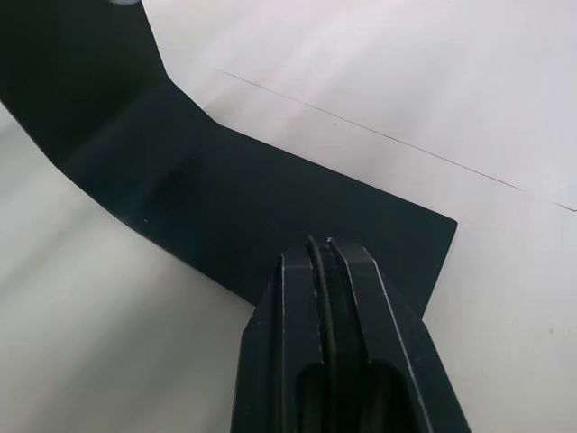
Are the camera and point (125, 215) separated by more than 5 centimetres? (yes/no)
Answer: yes
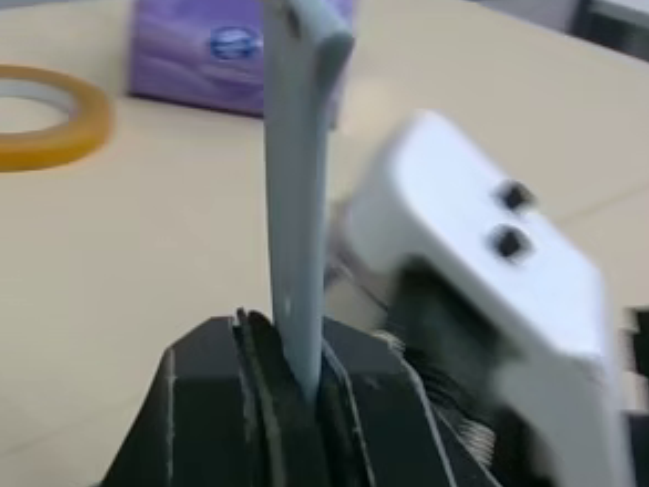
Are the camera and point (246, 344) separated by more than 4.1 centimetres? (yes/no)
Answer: yes
